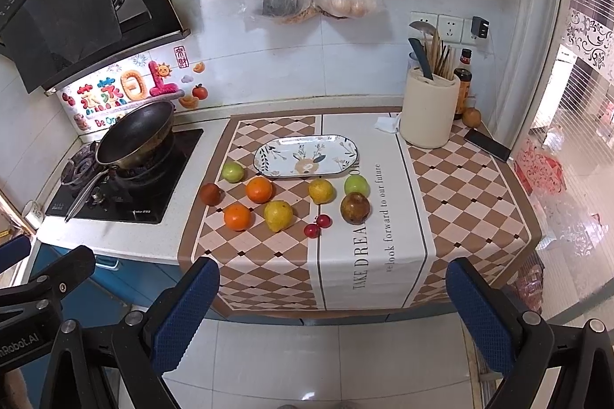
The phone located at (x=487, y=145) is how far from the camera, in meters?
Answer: 0.753m
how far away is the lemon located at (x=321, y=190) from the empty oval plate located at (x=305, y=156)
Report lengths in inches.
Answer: 6.7in
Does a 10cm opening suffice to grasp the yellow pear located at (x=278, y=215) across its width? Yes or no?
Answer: yes
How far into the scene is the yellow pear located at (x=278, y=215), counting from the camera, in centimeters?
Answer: 56.6cm
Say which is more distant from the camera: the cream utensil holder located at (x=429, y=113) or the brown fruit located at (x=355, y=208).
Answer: the cream utensil holder
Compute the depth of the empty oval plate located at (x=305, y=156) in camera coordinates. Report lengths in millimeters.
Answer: 750mm
